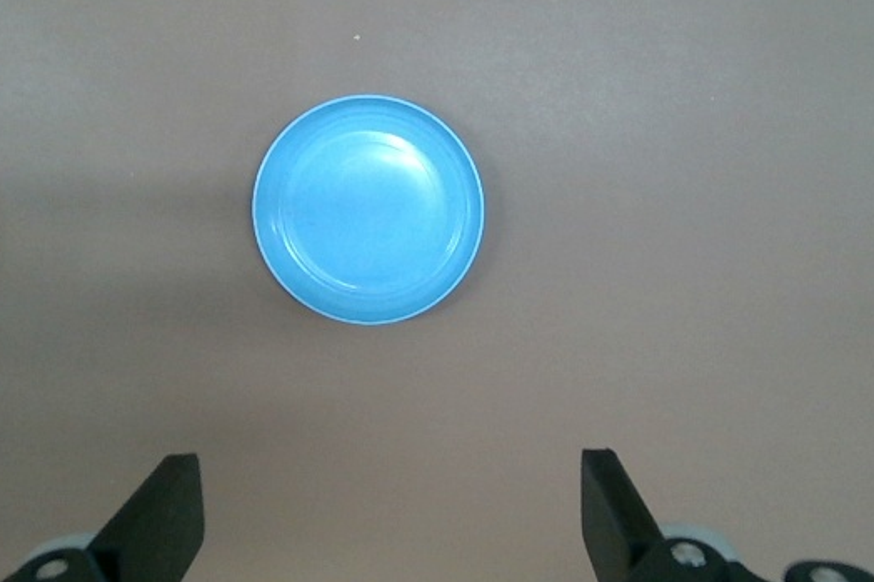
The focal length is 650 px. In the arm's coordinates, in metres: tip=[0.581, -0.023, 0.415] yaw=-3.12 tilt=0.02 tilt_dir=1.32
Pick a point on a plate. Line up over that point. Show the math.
Plate: pixel (369, 207)
Going straight down, the gripper lands at: (420, 233)
Error right in the picture: about -0.045 m
Error up in the picture: about 0.023 m
Picture right, in the arm's axes = (cos(yaw), sin(yaw)) = (cos(-3.12), sin(-3.12)) = (-1.000, -0.022)
Picture up, in the arm's axes = (-sin(yaw), cos(yaw)) = (0.022, -1.000)
Move = error right * picture right + error up * picture up = -0.045 * (-1.000, -0.022) + 0.023 * (0.022, -1.000) = (0.046, -0.022) m
New position = tip + move = (0.581, -0.023) + (0.046, -0.022) = (0.627, -0.045) m
Distance to move = sqrt(0.046^2 + (-0.022)^2) = 0.051 m
Lined up to begin with (within 0.02 m)? 0.051 >= 0.02, so no
